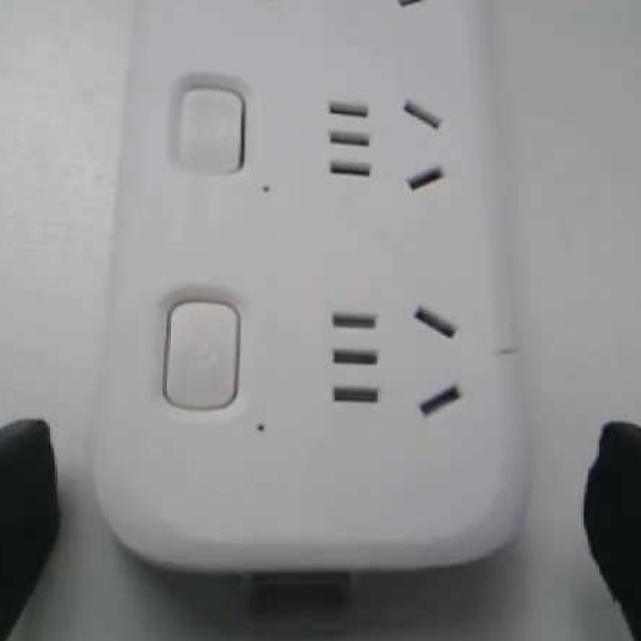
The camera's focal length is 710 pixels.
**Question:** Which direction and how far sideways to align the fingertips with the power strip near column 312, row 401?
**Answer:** left by 3 mm

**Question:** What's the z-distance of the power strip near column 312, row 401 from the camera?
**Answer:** 114 mm

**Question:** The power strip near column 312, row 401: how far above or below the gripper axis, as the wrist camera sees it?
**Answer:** up by 18 mm

